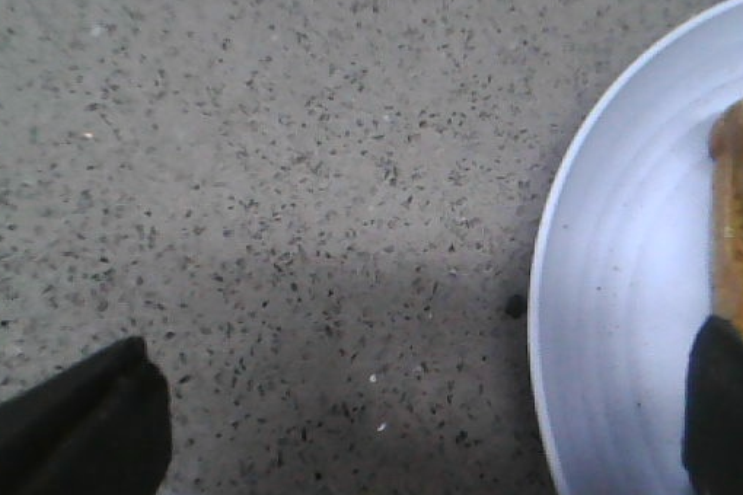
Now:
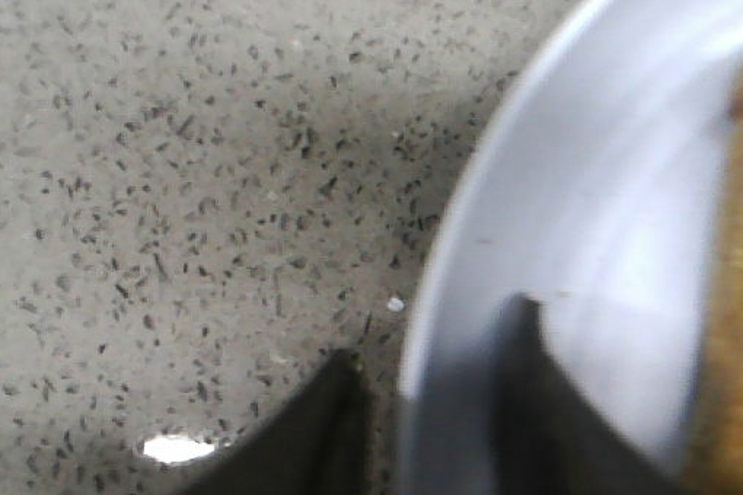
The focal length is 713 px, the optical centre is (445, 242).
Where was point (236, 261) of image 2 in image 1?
[351, 246]
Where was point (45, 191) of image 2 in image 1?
[232, 206]
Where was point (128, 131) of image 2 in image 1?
[283, 170]
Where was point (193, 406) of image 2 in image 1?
[325, 337]
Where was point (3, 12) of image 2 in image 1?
[205, 102]
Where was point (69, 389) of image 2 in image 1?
[246, 327]
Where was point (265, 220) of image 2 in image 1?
[369, 221]
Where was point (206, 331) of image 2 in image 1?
[332, 289]
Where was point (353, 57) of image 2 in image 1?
[422, 122]
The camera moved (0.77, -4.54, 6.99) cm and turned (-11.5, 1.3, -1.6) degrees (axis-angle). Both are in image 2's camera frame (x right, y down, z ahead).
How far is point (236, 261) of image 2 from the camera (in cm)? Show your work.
Match in image 1: (351, 246)
Lens distortion: small
With the camera's turn undone = (351, 246) rotated by (11.5, -1.3, 1.6) degrees = (334, 98)
Disparity in y = 98 - 261 = -163 px
Pixels from centre = 98 - 242 = -144 px
Depth = (focal length * move down - pixels from centre * move ahead) / disparity = (713 * (-4.54) - (-144) * 6.99) / (-163) = (-3237.02 - (-1006.56)) / (-163) = -2230.46 / (-163) = 13.7 cm
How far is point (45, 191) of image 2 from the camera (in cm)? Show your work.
Match in image 1: (232, 206)
Lens distortion: small
With the camera's turn undone = (232, 206) rotated by (11.5, -1.3, 1.6) degrees = (210, 52)
Disparity in x = 210 - 45 = 165 px
Pixels from centre = 210 - 445 = -235 px
Depth = (focal length * move right - pixels from centre * move ahead) / disparity = (713 * 0.77 - (-235) * 6.99) / 165 = (549.01 - (-1642.65)) / 165 = 2191.66 / 165 = 13.3 cm
